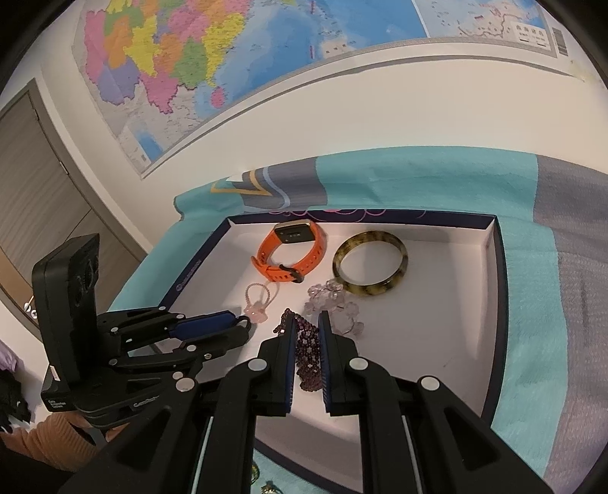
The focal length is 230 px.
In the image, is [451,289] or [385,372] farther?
[451,289]

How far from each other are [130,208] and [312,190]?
1100 millimetres

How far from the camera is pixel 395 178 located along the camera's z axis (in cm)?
22.2

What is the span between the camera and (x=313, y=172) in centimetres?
27.3

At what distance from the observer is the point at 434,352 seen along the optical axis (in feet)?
0.390

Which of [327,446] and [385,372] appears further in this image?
[327,446]

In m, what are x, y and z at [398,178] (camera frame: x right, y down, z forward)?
(0.098, -0.089, 0.221)

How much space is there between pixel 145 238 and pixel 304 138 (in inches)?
53.07

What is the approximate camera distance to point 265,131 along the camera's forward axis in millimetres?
277

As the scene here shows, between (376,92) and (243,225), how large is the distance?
22.2cm

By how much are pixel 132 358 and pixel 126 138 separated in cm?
64.3

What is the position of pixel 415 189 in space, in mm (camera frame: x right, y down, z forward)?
(116, -77, 217)

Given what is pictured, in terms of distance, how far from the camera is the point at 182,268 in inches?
12.90

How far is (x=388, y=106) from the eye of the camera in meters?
0.184

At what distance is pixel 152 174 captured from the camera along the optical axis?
0.522m

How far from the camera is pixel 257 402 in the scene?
0.064 metres

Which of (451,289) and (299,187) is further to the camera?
(299,187)
